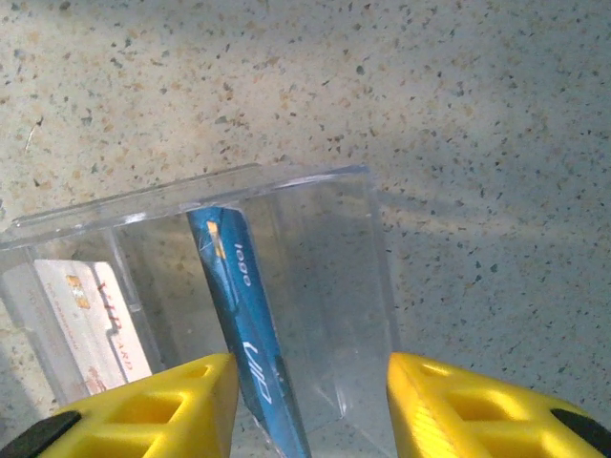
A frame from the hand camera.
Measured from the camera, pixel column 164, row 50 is 13 cm away.
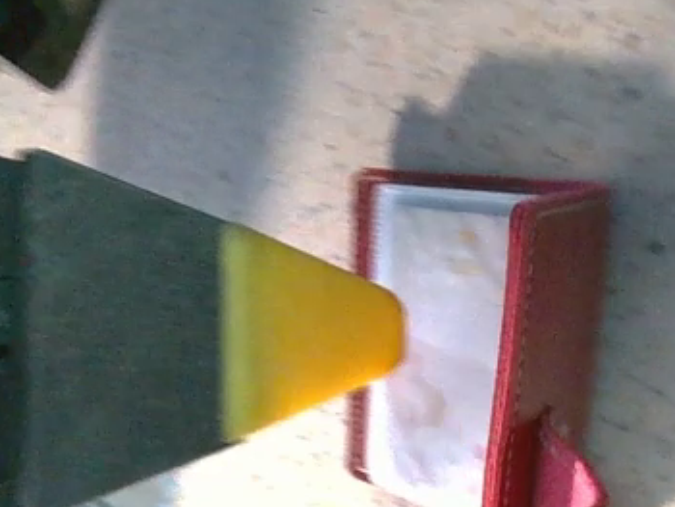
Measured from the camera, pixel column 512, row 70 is 20 cm away.
